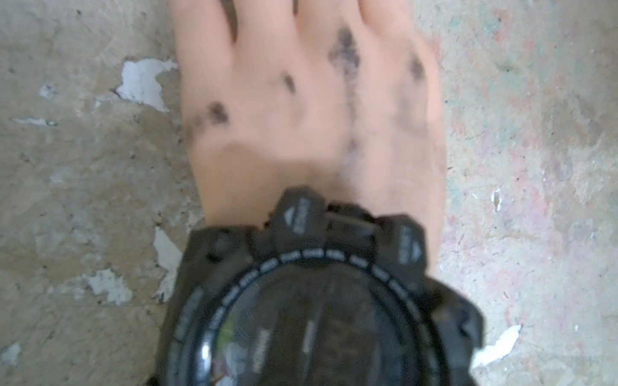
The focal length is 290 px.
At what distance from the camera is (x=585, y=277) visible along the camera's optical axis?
0.156 m

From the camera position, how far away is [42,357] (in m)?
0.086

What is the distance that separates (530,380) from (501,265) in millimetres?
58

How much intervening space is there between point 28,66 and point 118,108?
0.026 metres

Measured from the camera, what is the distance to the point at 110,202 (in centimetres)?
9.4

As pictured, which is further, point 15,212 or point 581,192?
point 581,192

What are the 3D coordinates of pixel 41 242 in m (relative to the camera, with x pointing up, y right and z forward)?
(-0.014, -0.081, 0.088)

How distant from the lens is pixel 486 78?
5.62 inches

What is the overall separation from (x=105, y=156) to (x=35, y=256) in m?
0.034

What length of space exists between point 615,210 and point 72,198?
26.7cm

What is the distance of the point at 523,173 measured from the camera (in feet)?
0.480

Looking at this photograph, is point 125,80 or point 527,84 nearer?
point 125,80

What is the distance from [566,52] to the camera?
0.161 meters

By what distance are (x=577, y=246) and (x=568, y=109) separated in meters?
0.072

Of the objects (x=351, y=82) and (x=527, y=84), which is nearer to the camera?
(x=351, y=82)

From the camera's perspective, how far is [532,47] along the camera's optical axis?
15.4 cm

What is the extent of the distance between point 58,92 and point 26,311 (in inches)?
2.48

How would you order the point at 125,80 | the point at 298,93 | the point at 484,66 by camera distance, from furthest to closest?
the point at 484,66 → the point at 125,80 → the point at 298,93

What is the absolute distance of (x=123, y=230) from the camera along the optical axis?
9.4cm

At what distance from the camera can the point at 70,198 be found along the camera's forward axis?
0.091 meters

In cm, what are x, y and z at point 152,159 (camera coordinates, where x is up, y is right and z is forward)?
(1.0, -5.3, 9.8)

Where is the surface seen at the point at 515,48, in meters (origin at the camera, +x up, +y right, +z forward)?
(0.071, 0.108, 0.150)

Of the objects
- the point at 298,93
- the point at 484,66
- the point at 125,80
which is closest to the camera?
the point at 298,93
